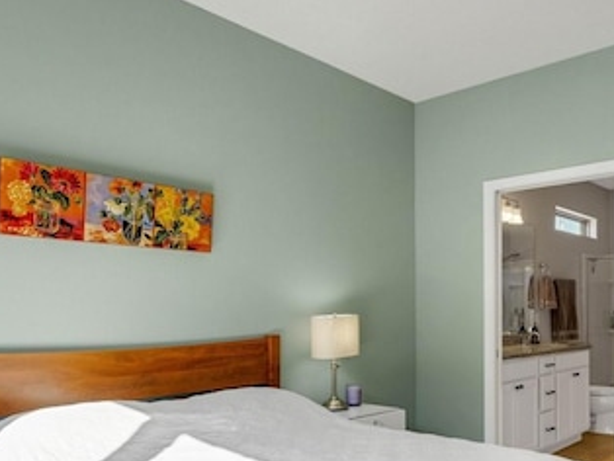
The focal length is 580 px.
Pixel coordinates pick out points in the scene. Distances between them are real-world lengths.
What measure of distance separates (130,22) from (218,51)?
44 centimetres

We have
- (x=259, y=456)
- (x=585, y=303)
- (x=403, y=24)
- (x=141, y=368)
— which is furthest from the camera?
(x=585, y=303)

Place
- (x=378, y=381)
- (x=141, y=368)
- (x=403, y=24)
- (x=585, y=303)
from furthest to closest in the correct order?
(x=585, y=303) → (x=378, y=381) → (x=403, y=24) → (x=141, y=368)

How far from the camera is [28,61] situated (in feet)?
8.58

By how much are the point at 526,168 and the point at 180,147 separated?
2035 mm

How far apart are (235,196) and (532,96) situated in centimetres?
194

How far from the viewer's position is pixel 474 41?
10.8 feet

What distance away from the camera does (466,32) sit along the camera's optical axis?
3173mm

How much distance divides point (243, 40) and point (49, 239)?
1.46m

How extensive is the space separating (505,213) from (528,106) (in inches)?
59.0

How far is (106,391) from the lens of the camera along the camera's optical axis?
2538mm

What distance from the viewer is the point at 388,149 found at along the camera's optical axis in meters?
4.06

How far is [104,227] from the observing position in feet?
8.84

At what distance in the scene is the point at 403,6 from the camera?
2969 millimetres

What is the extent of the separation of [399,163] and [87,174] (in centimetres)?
215

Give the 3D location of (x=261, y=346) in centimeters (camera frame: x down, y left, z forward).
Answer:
(62, 22, 311)

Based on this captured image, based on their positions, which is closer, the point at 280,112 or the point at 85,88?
the point at 85,88

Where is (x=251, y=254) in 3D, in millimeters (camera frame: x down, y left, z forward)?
(143, 272, 3220)

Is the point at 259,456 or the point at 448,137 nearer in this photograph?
the point at 259,456

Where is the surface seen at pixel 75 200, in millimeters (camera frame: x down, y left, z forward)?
(-106, 915, 2631)

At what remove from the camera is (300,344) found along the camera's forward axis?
3368 millimetres

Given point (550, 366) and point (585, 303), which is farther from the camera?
point (585, 303)

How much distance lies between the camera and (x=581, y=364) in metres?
4.68
